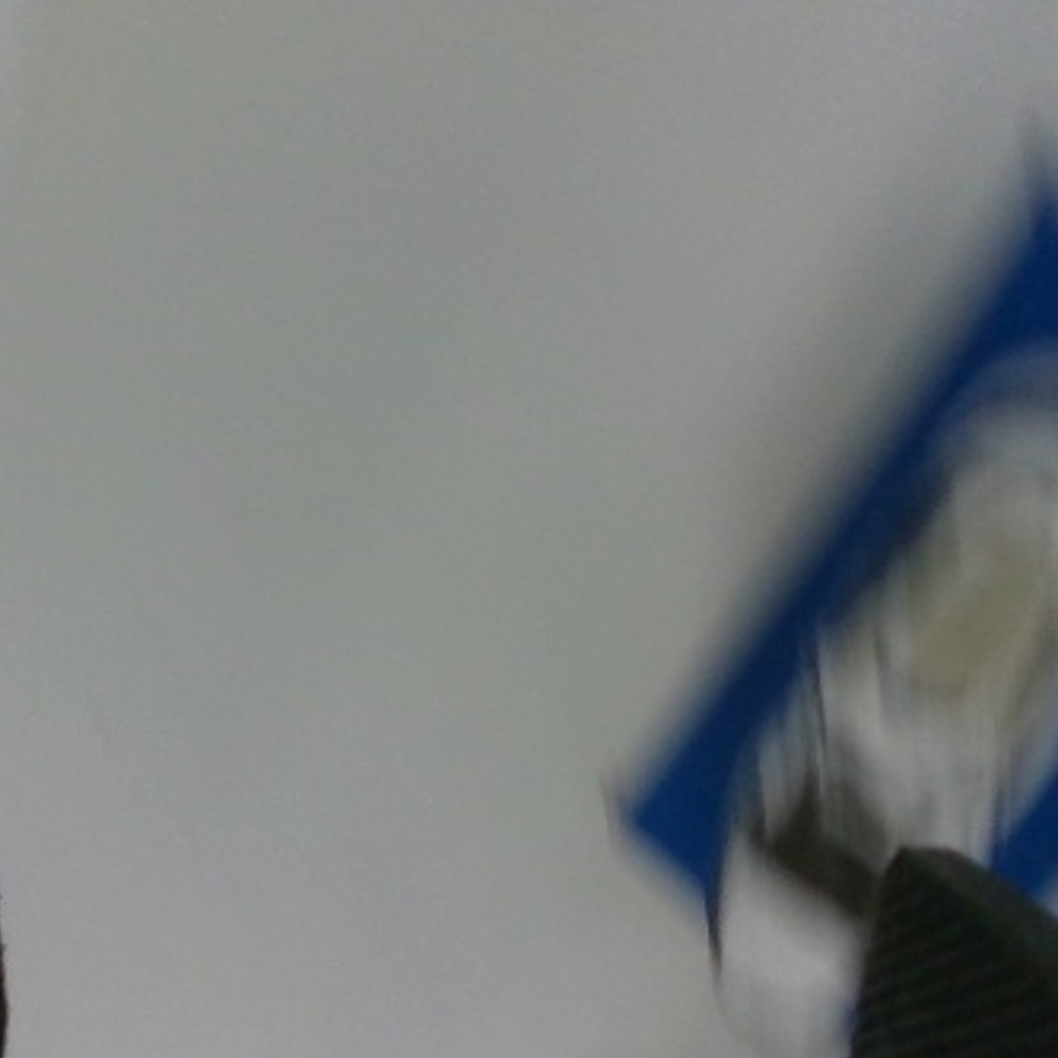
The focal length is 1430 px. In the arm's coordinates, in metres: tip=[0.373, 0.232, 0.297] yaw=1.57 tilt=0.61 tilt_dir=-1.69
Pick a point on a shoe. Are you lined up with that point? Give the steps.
Shoe: at (967, 637)
Going straight down, the gripper lands at: (998, 493)
Offset right in the picture ≈ 0.000 m
Offset up in the picture ≈ -0.027 m
Picture right, in the arm's axes = (cos(yaw), sin(yaw)) = (cos(1.57), sin(1.57)) = (0.001, 1.000)
Picture up, in the arm's axes = (-sin(yaw), cos(yaw)) = (-1.000, 0.001)
Move = offset right * picture right + offset up * picture up = 0.000 * (0.001, 1.000) + (-0.027) * (-1.000, 0.001) = (0.027, 0.000) m
Goal = tip + move = (0.373, 0.232) + (0.027, 0.000) = (0.400, 0.232) m
Distance to move = sqrt(0.027^2 + 0.000^2) = 0.027 m
Lined up (within 0.02 m)? 0.027 >= 0.02, so no
